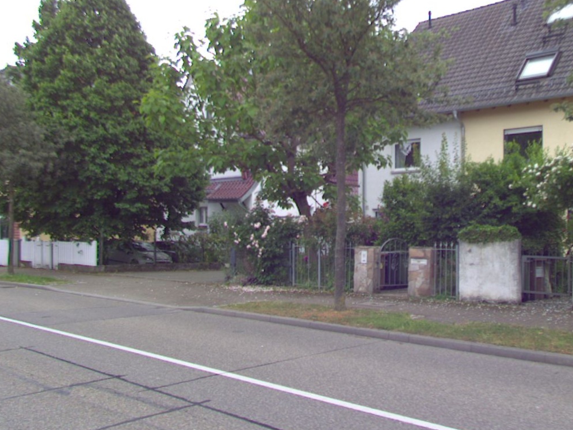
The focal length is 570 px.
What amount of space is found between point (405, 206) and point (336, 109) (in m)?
5.60

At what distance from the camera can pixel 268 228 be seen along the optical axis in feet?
52.3

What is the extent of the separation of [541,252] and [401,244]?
143 inches

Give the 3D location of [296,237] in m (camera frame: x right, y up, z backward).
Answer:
(0.30, -0.58, -15.09)

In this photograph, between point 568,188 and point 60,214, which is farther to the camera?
point 60,214

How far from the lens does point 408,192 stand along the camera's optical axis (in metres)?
14.9

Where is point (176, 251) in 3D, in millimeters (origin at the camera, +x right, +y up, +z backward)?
(-4585, -1519, -24923)

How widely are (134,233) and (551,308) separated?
1763cm

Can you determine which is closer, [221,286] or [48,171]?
[221,286]

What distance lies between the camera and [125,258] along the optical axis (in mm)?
25755

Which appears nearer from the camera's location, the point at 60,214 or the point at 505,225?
the point at 505,225

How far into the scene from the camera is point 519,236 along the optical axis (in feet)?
34.4

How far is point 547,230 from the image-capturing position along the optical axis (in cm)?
1207

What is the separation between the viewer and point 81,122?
853 inches

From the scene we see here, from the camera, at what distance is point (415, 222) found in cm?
1233

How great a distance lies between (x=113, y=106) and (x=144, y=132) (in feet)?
4.80

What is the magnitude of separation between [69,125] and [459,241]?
1506cm

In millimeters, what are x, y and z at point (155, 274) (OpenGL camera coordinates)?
(-4849, -2170, -22148)

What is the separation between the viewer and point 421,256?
11982mm

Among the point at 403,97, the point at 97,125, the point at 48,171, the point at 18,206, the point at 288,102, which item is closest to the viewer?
the point at 403,97

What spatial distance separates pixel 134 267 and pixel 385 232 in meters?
11.8

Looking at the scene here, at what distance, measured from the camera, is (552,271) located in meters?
12.0

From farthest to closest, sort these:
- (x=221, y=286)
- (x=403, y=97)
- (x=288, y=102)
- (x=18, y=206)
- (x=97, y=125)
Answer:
(x=18, y=206) > (x=97, y=125) > (x=221, y=286) > (x=288, y=102) > (x=403, y=97)
